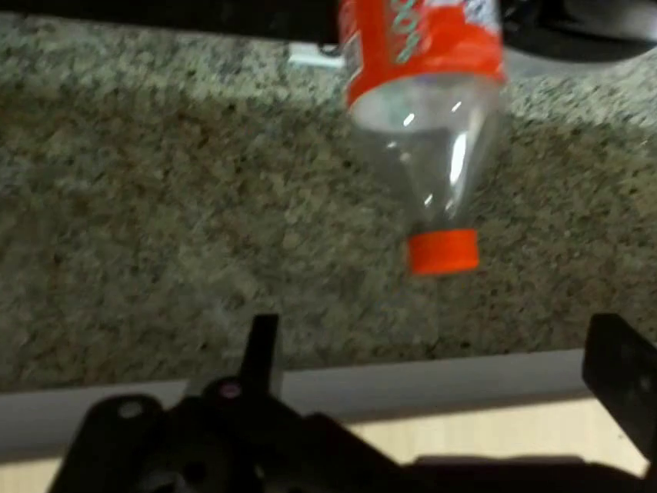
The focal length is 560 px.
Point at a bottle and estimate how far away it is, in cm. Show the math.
Pixel: (431, 116)
Opposite edges: (357, 137), (496, 137)
Span in the image = 496 - 357 = 139 px
Actual span: about 6.1 cm
Distance = focal length * actual span / span in the image = 560 * 6.1 / 139 = 24.6 cm
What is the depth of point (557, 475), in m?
0.09
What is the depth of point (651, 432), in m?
0.13
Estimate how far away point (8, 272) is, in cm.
47.0
